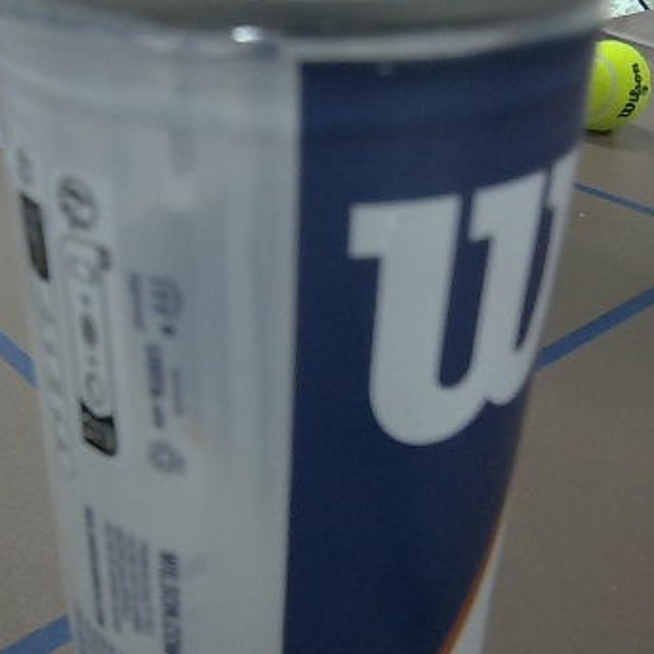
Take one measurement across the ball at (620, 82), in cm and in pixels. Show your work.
True size ≈ 6.3 cm
Edges: (615, 128), (625, 44)
Apparent size = √((625 - 615)² + (128 - 44)²) = 85 px
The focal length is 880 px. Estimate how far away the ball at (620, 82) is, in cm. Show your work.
Depth = focal length × true size / apparent size = 880 × 6.3 / 85 = 65.2 cm
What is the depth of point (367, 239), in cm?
8.9
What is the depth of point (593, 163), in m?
0.643
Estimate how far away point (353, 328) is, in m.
0.094
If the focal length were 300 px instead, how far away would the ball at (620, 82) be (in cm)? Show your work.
Depth = focal length × true size / apparent size = 300 × 6.3 / 85 = 22.2 cm
